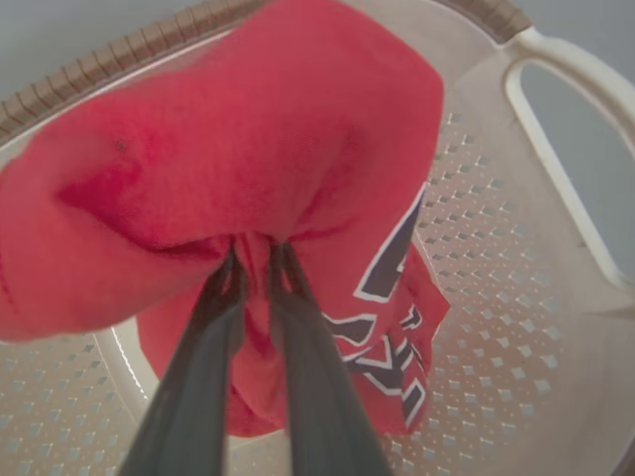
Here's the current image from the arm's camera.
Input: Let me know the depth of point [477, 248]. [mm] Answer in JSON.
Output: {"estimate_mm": 227}
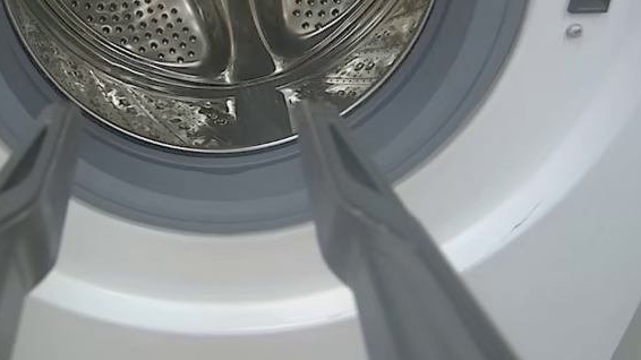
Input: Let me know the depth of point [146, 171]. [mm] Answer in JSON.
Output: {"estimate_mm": 399}
